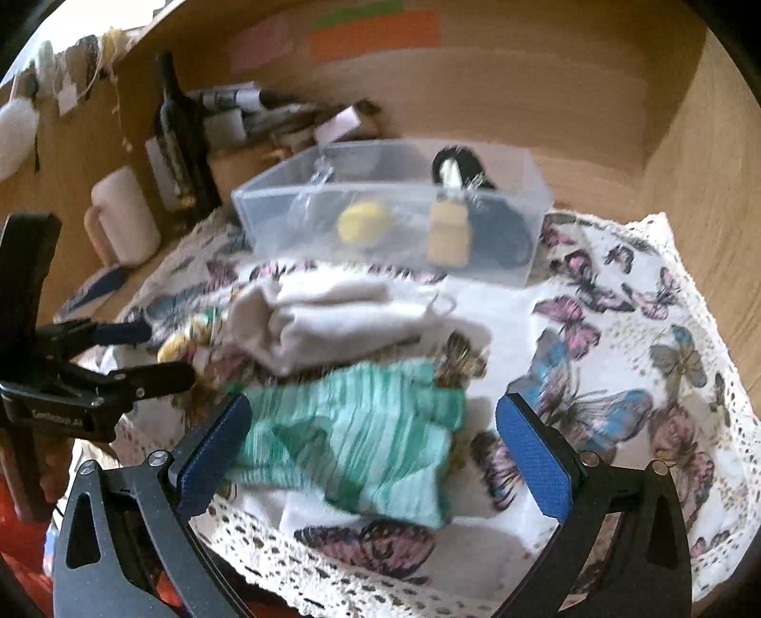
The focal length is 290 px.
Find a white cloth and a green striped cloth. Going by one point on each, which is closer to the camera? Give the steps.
White cloth: at (326, 316), depth ≈ 14.1 cm
Green striped cloth: at (363, 436), depth ≈ 11.0 cm
Compare the depths: 11.0 < 14.1
Answer: green striped cloth
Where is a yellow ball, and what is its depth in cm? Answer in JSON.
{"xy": [365, 222], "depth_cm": 21.0}
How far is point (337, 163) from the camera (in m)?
0.342
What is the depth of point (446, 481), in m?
0.113
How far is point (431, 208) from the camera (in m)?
0.182
